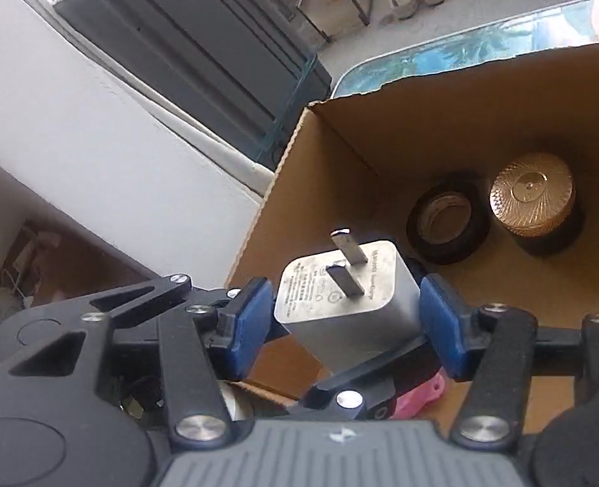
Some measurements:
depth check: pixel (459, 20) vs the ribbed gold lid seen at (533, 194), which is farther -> pixel (459, 20)
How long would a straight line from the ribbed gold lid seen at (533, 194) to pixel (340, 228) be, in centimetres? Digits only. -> 16
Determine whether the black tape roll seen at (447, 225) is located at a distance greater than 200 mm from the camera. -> yep
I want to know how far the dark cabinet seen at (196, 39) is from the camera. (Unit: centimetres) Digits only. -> 114
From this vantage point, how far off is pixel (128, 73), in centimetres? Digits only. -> 104
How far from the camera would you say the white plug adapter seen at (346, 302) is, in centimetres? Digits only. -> 14
